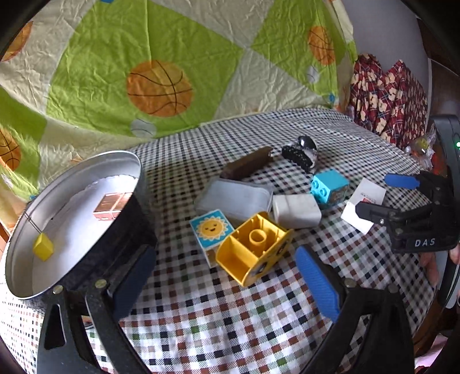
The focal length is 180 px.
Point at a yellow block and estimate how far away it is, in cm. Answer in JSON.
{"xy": [253, 247], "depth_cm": 12.5}
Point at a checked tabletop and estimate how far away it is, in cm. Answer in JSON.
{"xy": [230, 322], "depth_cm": 11.2}
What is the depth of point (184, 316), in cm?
11.8
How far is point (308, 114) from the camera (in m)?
0.45
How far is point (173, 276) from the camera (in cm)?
14.8
